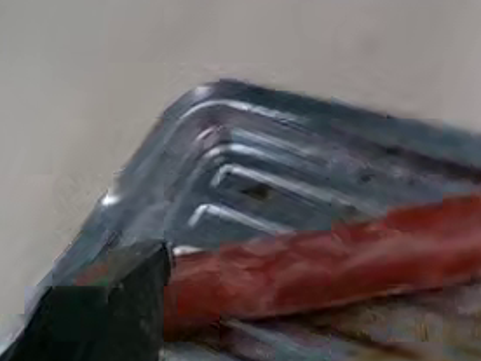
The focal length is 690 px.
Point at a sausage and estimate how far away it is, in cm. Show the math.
Pixel: (453, 241)
Edge pixels: (326, 231), (342, 304)
Size in the image = √((342 - 326)² + (304 - 231)²) = 75 px
Actual size ≈ 1.6 cm
Depth = focal length · actual size / size in the image = 690 · 1.6 / 75 = 14.7 cm
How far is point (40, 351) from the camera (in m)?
0.066
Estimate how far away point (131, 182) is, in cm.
17.2
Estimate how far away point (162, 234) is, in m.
0.161
